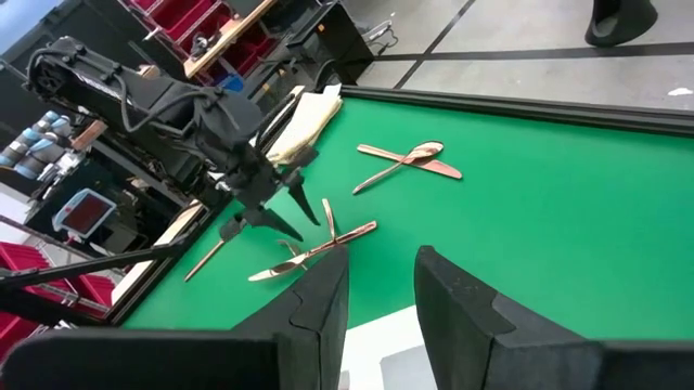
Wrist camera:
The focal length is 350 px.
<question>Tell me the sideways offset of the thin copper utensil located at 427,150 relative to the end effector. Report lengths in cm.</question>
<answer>10.8cm to the right</answer>
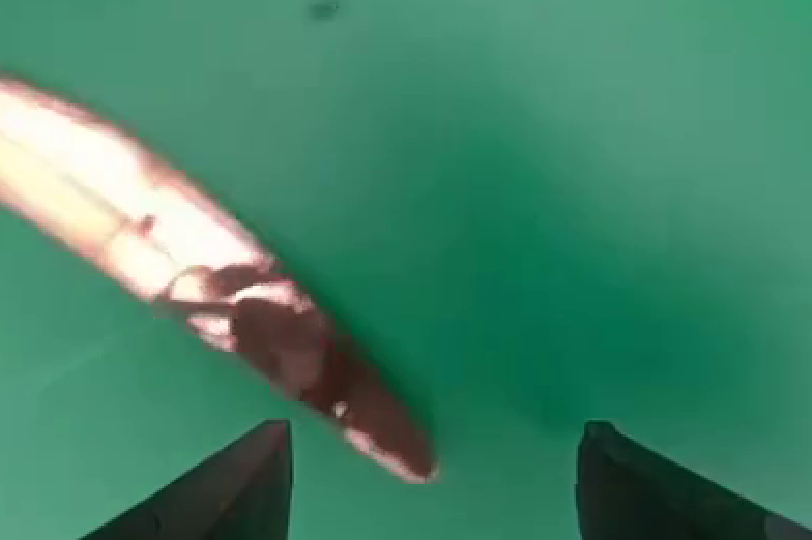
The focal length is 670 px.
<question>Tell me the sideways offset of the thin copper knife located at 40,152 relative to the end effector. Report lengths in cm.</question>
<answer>6.8cm to the left</answer>
